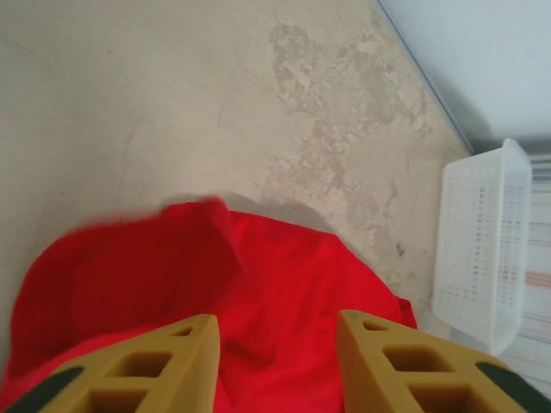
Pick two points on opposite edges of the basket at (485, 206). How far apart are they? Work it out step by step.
True size ≈ 29.9 cm
Edge pixels: (474, 337), (490, 151)
Size in pixels = sqrt((490 - 474)^2 + (337 - 151)^2) = 187 px
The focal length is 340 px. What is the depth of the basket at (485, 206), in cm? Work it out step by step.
Distance = focal length * true size / size in pixels = 340 * 29.9 / 187 = 54.4 cm
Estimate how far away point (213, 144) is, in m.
0.261
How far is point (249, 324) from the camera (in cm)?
23.4
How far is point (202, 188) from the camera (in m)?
0.256
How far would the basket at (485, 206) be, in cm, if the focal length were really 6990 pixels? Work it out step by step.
Distance = focal length * true size / size in pixels = 6990 * 29.9 / 187 = 1117.7 cm
